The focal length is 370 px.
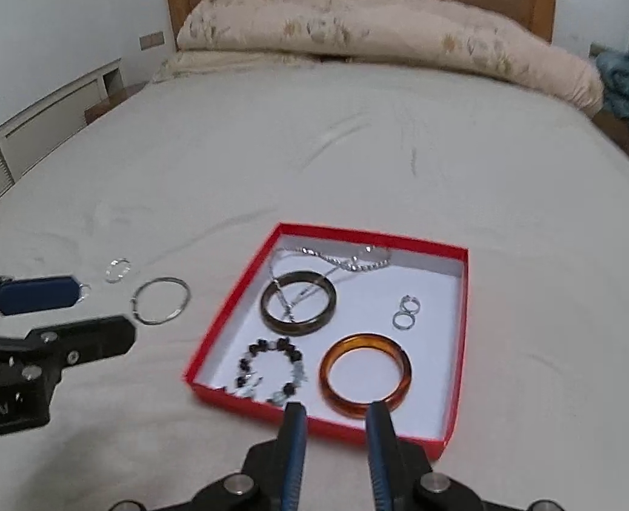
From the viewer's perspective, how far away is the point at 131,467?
0.237m

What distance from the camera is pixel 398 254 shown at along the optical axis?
1.232 ft

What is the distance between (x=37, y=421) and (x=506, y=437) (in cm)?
29.4

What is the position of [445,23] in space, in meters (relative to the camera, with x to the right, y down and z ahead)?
(0.437, -0.849, 1.079)

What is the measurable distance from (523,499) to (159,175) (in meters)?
0.690

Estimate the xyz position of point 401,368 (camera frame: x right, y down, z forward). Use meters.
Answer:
(0.071, 0.091, 0.286)

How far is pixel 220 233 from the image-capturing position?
1.515 feet

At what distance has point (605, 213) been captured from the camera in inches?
18.44

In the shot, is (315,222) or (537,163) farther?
(537,163)

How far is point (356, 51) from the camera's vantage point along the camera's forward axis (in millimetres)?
1181

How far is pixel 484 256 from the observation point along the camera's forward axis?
39.4cm

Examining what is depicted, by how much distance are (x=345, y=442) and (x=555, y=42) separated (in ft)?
6.186

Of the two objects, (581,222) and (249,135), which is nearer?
(581,222)

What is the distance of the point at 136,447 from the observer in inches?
9.89

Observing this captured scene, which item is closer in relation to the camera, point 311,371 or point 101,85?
point 311,371

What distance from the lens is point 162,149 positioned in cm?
73.3

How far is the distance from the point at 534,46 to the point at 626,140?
1.993ft

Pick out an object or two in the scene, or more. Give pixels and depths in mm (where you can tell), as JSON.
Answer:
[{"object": "open red box", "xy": [437, 331], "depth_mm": 314}, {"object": "folded beige quilt", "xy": [372, 34], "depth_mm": 1114}, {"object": "dark bangle", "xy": [298, 302]}, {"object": "amber bangle", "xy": [365, 374]}, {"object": "silver chain", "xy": [339, 263]}, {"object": "beaded bracelet", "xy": [275, 371]}]
